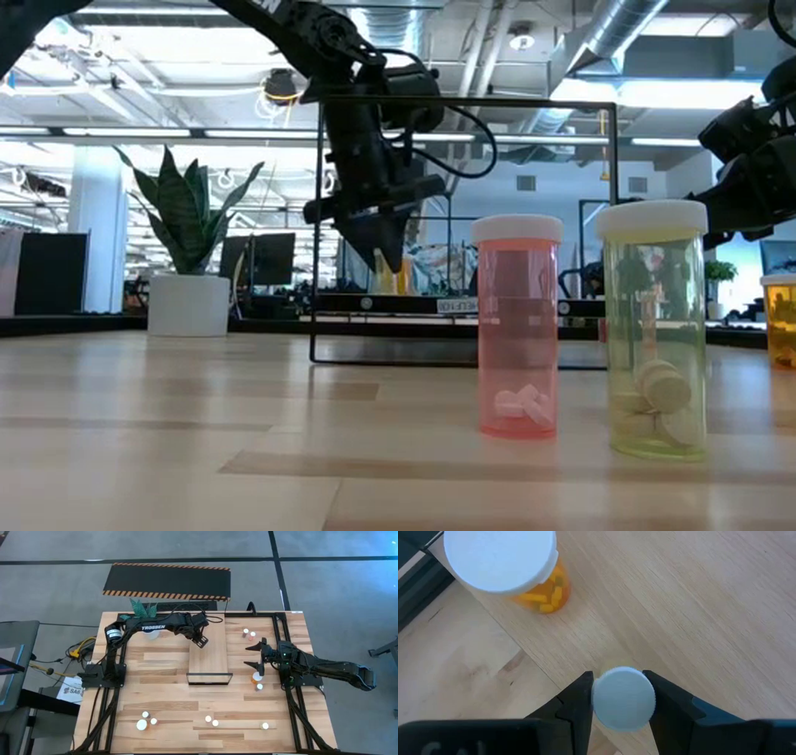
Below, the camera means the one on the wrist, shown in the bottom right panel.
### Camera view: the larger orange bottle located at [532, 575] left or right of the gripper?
Going by the photo, left.

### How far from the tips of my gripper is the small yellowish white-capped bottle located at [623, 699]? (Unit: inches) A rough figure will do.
That's about 1 in.

